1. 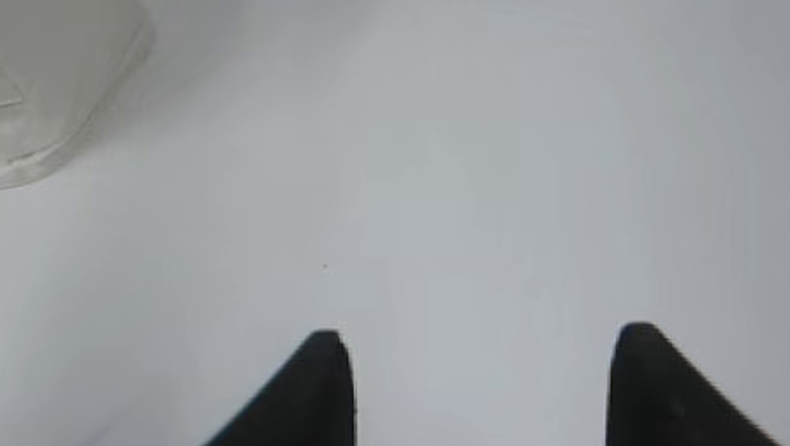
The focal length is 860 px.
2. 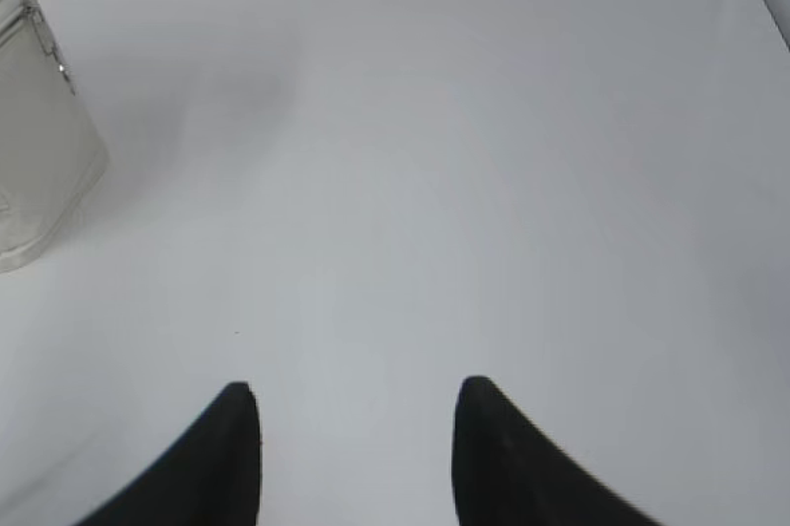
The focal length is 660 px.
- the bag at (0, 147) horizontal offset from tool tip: 20.7 centimeters left
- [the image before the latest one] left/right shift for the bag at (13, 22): 20.7 centimeters left
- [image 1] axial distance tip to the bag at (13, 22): 30.3 centimeters
